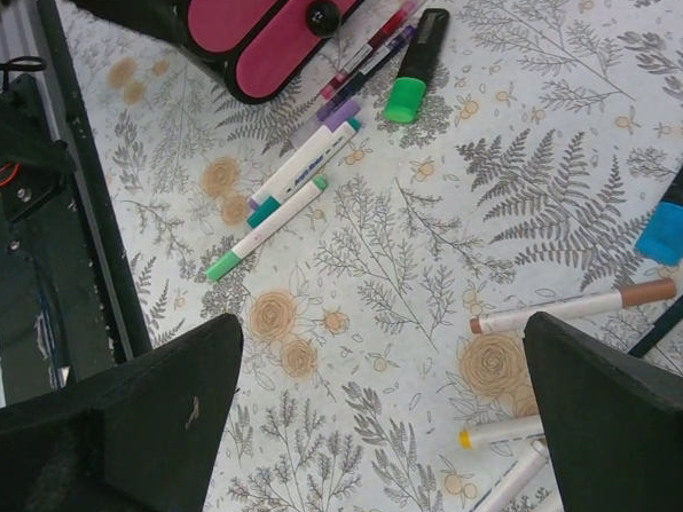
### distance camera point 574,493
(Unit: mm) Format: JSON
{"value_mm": 107}

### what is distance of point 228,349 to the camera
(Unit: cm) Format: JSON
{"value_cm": 14.1}

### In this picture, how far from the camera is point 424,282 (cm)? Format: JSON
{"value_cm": 34.7}

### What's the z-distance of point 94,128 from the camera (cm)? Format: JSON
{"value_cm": 55.5}

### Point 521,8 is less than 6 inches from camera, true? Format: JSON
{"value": false}

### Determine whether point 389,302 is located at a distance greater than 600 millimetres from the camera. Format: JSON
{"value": false}

